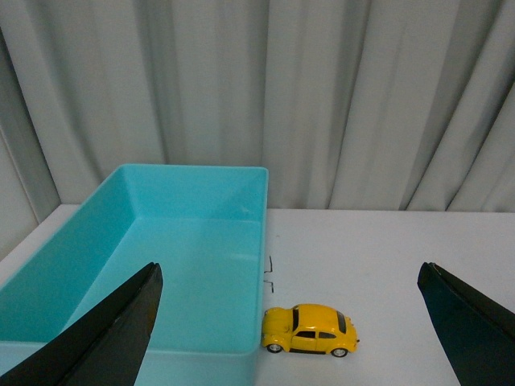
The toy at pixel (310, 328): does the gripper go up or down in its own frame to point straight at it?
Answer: Down
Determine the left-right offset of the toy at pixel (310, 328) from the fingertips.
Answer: Right 47mm
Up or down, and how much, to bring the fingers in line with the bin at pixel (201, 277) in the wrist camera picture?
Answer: Down 248mm
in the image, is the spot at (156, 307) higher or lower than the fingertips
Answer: Lower
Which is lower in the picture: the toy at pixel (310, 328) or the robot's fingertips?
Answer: The toy at pixel (310, 328)
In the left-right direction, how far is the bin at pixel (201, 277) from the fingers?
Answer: Left 85mm
